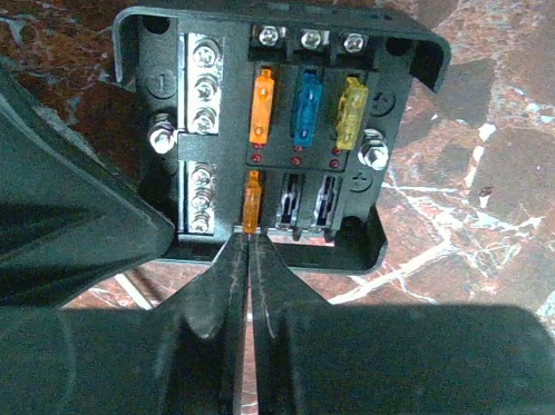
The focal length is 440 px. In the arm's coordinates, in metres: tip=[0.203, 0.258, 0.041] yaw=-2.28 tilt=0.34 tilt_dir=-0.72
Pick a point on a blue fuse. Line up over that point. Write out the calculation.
Blue fuse: at (310, 89)
Spot straight below the gripper: (238, 192)
Gap right in the picture ≈ 0.022 m
Gap up in the picture ≈ 0.054 m
Picture right, in the arm's axes = (cos(yaw), sin(yaw)) = (cos(-2.28), sin(-2.28)) = (-0.651, -0.759)
Picture up, in the arm's axes = (-sin(yaw), cos(yaw)) = (0.759, -0.651)
Move = gap right × picture right + gap up × picture up = 0.022 × (-0.651, -0.759) + 0.054 × (0.759, -0.651) = (0.027, -0.052) m
New position = tip + move = (0.203, 0.258) + (0.027, -0.052) = (0.230, 0.206) m
Length of the move = √(0.027² + (-0.052)²) = 0.059 m
Already lined up (within 0.02 m)? 0.059 ≥ 0.02, so no
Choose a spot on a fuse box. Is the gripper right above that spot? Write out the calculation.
Fuse box: at (273, 100)
Spot straight below the gripper: (238, 192)
Gap right in the picture ≈ 0.012 m
Gap up in the picture ≈ 0.049 m
Picture right, in the arm's axes = (cos(yaw), sin(yaw)) = (cos(-2.28), sin(-2.28)) = (-0.651, -0.759)
Picture up, in the arm's axes = (-sin(yaw), cos(yaw)) = (0.759, -0.651)
Move = gap right × picture right + gap up × picture up = 0.012 × (-0.651, -0.759) + 0.049 × (0.759, -0.651) = (0.029, -0.041) m
New position = tip + move = (0.203, 0.258) + (0.029, -0.041) = (0.232, 0.217) m
Length of the move = √(0.029² + (-0.041)²) = 0.050 m
Lined up (within 0.02 m)? 0.050 ≥ 0.02, so no
